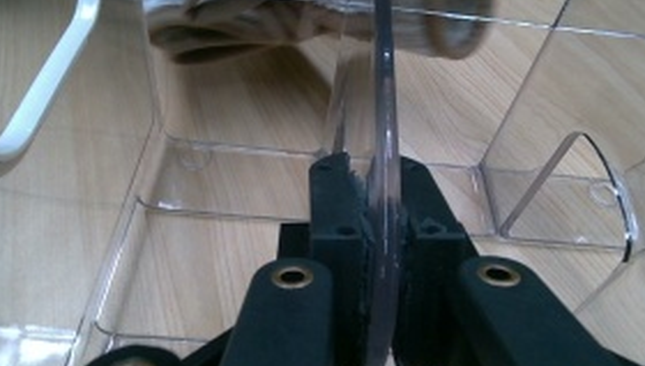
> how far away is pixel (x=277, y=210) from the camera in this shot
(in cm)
22.5 centimetres
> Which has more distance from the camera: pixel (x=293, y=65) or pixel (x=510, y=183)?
pixel (x=293, y=65)
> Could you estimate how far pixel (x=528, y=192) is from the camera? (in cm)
24.1 centimetres
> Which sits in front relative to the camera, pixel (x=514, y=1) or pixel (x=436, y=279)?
pixel (x=436, y=279)
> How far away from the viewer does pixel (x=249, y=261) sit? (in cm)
20.8 centimetres
